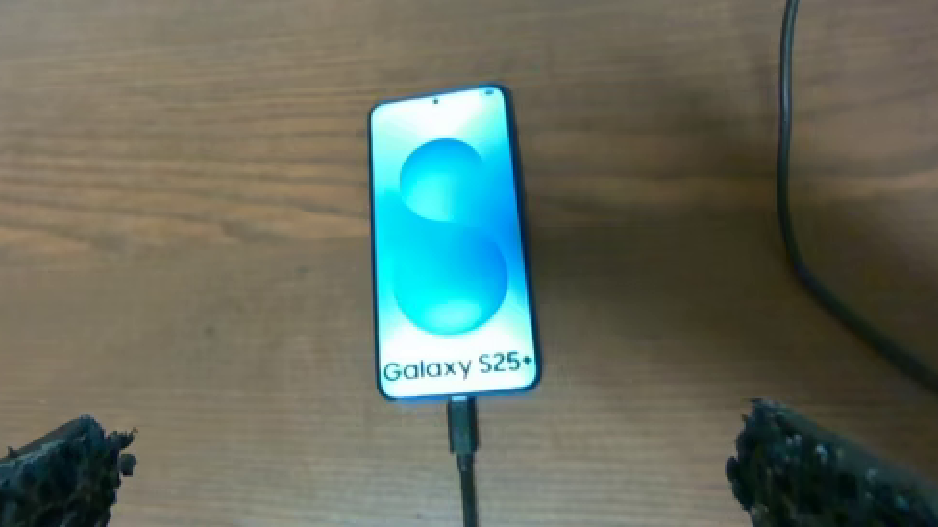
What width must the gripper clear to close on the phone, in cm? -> About 7.4 cm across.
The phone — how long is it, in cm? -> Around 15.5 cm long.
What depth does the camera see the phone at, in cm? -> Estimated at 29.5 cm.
